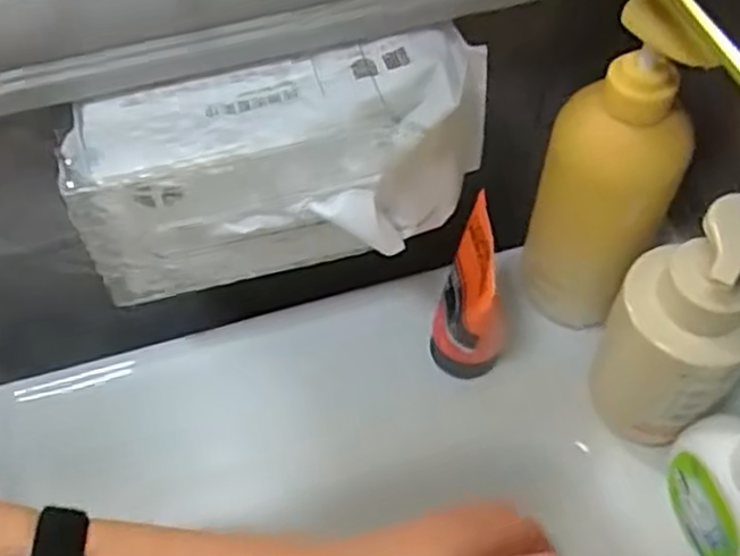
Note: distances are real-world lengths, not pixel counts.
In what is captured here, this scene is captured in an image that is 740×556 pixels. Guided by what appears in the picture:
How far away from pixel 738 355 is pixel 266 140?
26.8 centimetres

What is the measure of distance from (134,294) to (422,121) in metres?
0.193

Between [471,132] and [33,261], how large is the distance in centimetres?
31.7

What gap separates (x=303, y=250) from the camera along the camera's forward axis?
1.568ft

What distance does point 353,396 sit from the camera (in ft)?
1.968

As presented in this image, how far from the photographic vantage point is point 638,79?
0.419 metres

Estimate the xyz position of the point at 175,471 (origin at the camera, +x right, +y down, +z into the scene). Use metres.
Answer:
(-0.147, 0.146, 0.605)

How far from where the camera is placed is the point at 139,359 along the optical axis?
0.570m

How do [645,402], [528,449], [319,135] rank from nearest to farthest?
[319,135], [645,402], [528,449]

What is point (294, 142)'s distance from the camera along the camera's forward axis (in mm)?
408

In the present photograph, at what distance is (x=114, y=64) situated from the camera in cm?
40.5

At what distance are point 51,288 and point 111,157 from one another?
0.229 meters

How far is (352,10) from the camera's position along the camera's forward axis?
41.7 cm

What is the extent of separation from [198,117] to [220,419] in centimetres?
26.1

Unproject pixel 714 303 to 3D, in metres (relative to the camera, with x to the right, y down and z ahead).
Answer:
(0.172, 0.013, 0.413)

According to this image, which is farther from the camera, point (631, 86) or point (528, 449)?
point (528, 449)

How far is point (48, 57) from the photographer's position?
1.283ft

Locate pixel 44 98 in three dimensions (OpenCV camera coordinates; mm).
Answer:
(-167, -92, 404)

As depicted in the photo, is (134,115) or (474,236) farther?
(474,236)

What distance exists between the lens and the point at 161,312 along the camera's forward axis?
0.655 m

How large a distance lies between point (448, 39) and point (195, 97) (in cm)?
14.3

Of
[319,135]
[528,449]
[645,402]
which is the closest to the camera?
[319,135]

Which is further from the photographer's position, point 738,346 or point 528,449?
point 528,449
